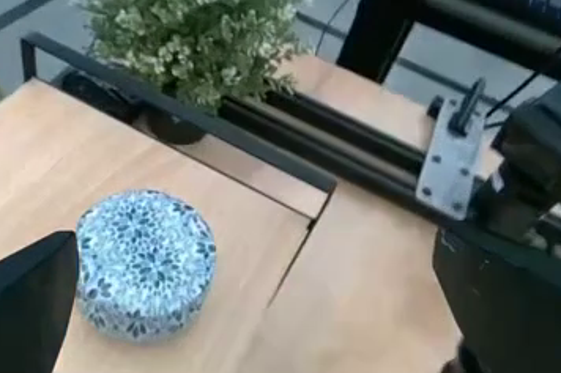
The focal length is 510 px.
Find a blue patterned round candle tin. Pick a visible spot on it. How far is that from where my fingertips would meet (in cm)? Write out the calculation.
Where the fingertips would meet: pixel (253, 245), depth ~ 11.0 cm
Blue patterned round candle tin: pixel (145, 260), depth ~ 20.8 cm
Ahead = object depth - fingertip depth = 20.8 - 11.0 = 9.8 cm
Right of the fingertips ~ -3.5 cm
Down from the fingertips ~ 2.3 cm
Total distance = sqrt(ahead**2 + right**2 + down**2) = sqrt(9.8**2 + (-3.5)**2 + 2.3**2) = 10.7 cm
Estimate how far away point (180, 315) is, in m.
0.206
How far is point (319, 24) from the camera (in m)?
2.160
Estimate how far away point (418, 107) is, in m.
0.620
